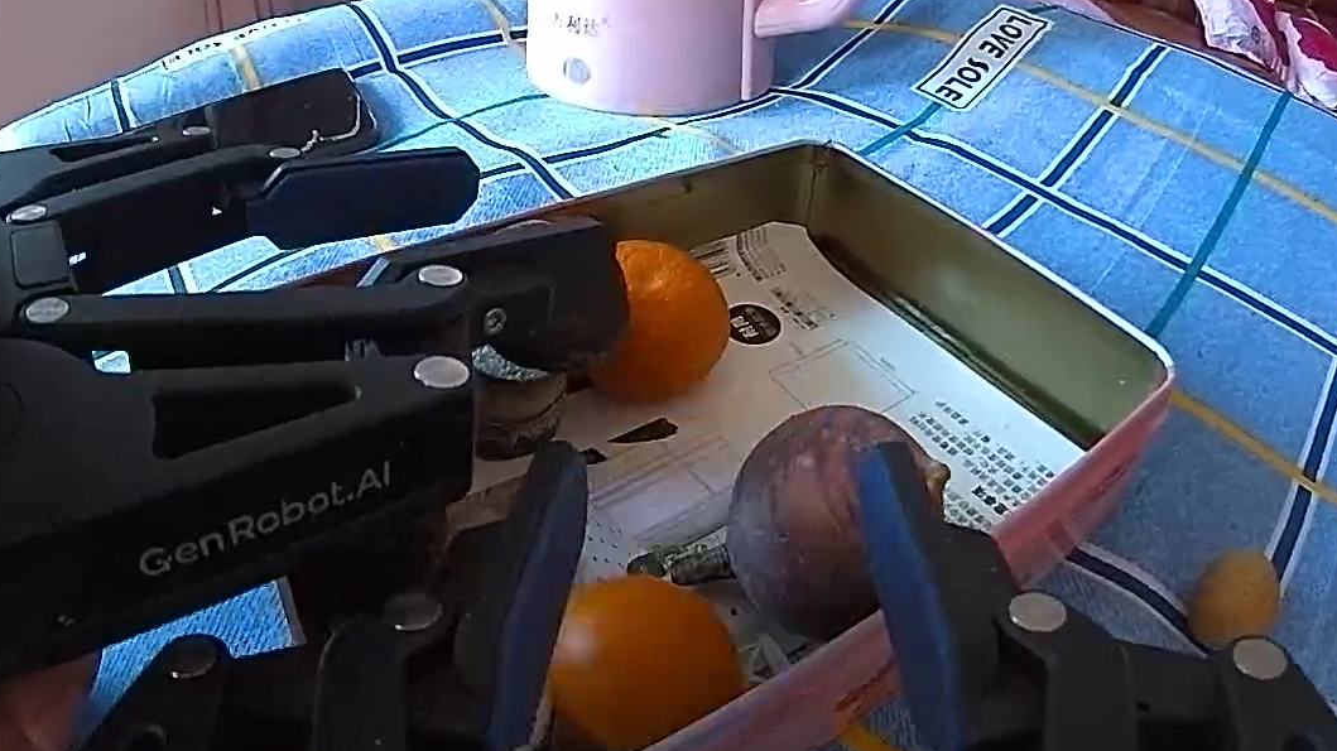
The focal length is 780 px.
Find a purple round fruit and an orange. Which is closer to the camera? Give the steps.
Purple round fruit: at (796, 523), depth ~ 13.5 cm
Orange: at (677, 335), depth ~ 20.1 cm
Depths: 13.5 < 20.1
Closer: purple round fruit
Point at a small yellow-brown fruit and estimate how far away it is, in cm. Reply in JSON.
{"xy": [1237, 596], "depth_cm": 14.3}
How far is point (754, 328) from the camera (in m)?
0.247
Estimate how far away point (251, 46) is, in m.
0.377
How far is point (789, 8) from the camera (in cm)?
37.2
